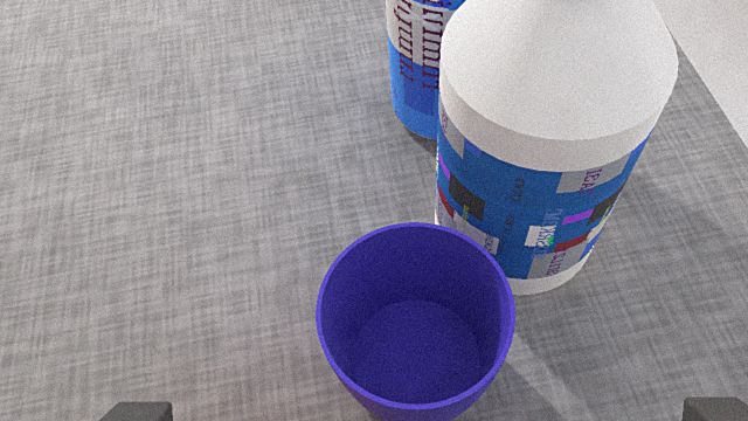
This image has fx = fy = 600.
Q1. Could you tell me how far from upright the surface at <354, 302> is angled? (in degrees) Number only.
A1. 7

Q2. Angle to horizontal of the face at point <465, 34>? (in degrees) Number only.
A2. 54

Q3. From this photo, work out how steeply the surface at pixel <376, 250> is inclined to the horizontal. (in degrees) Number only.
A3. 87

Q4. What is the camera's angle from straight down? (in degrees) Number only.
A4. 32

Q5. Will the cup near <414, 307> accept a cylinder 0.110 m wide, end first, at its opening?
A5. No

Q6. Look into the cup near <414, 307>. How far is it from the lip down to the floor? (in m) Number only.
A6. 0.050

